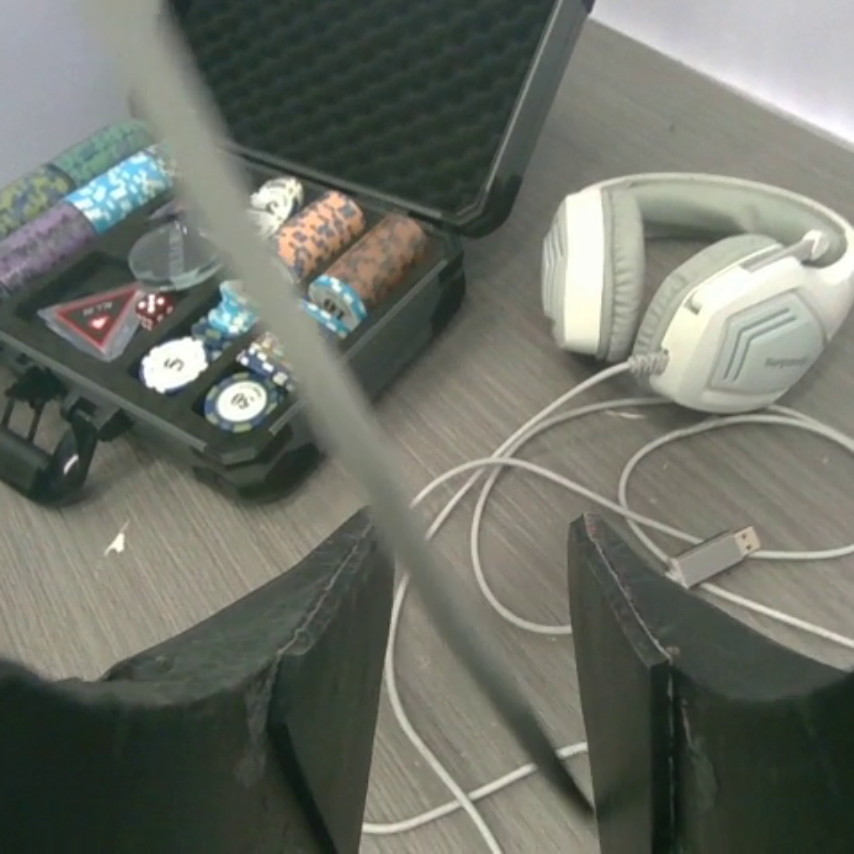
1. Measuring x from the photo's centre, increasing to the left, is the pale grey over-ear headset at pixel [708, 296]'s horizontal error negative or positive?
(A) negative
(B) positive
A
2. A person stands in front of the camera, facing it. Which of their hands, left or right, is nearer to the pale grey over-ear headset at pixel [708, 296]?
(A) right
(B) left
B
